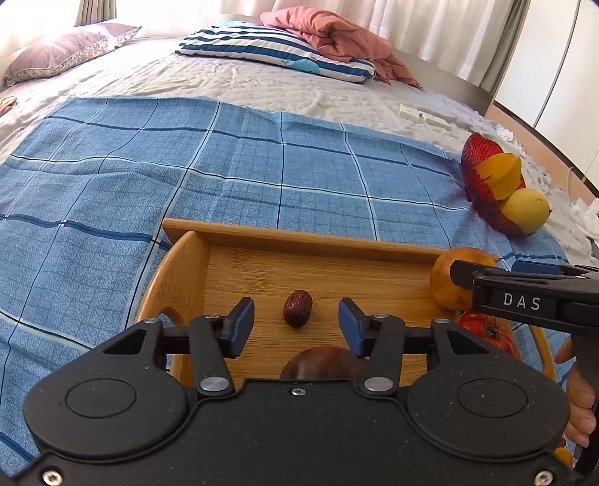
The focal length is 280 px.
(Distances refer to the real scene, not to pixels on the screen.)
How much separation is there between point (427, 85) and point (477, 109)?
1.308ft

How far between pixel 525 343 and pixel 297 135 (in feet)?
1.407

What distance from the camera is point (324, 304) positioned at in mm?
215

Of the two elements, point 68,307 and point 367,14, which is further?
point 367,14

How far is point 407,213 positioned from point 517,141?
1.213m

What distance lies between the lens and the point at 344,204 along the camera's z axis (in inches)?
12.62

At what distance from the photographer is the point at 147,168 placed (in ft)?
0.877

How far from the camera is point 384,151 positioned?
453 mm

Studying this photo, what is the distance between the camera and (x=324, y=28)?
72.5 centimetres

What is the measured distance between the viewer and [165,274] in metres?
0.170

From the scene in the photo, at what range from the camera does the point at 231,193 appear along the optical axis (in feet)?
0.940

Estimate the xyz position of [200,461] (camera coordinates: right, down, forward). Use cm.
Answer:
(-1.8, 4.1, 3.5)

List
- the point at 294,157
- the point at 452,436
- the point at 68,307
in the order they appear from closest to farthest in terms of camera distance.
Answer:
the point at 452,436 → the point at 68,307 → the point at 294,157

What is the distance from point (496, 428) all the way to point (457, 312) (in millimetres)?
232

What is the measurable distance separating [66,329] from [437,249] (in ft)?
1.141

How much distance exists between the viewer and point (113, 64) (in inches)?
25.29

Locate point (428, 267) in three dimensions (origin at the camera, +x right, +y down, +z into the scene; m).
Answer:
(0.136, 0.033, 0.270)

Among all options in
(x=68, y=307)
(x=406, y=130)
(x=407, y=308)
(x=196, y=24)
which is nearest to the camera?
(x=68, y=307)

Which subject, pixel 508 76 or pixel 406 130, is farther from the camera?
pixel 508 76

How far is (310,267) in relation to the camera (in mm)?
237

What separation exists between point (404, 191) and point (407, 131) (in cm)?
31.0

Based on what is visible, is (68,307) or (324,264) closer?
(68,307)

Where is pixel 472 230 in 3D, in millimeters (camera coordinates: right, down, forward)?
(259, -7, 358)
